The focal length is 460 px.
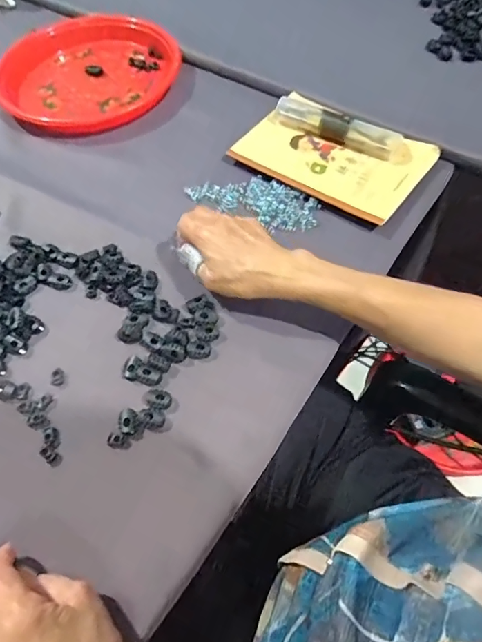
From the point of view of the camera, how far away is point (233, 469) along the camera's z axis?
37.4 cm

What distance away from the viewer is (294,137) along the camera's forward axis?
570 mm

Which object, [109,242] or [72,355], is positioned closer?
[72,355]

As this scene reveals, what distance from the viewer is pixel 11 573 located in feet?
0.963

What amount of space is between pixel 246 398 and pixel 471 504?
0.617 ft

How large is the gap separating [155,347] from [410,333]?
225 mm

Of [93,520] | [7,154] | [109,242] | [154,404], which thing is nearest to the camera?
[93,520]

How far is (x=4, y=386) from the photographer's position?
0.412m

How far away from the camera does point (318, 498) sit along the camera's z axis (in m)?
0.434

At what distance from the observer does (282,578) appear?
1.235 ft

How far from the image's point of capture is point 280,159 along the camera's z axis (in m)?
0.545

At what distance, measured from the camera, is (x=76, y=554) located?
34.4 cm

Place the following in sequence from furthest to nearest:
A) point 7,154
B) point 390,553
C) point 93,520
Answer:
point 7,154
point 93,520
point 390,553

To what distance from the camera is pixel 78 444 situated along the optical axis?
38.6 centimetres

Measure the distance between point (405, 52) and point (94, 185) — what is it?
83.2cm

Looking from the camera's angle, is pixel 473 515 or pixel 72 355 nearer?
pixel 473 515

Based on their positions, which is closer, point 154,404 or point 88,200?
point 154,404

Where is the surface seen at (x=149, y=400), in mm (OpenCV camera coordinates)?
(-80, 70, 399)

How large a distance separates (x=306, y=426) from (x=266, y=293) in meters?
0.157

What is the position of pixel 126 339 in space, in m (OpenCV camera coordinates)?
(-0.109, 0.018, 0.433)

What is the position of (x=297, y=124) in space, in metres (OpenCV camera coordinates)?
(0.070, -0.246, 0.570)

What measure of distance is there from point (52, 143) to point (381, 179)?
421 mm

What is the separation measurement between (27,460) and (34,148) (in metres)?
0.409
